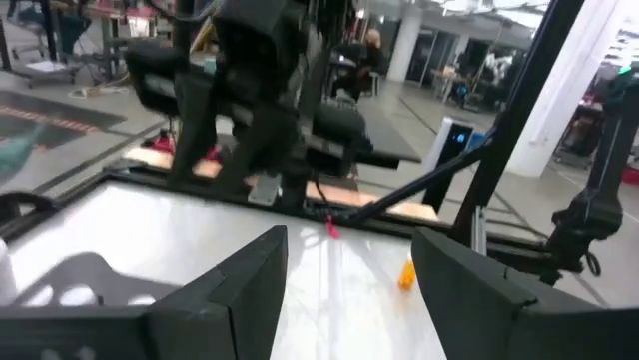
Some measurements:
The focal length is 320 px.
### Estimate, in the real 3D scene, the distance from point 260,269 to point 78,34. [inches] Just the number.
186.2

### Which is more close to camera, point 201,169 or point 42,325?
point 42,325

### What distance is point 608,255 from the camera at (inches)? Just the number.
101.1

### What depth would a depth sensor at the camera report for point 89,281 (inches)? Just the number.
13.7

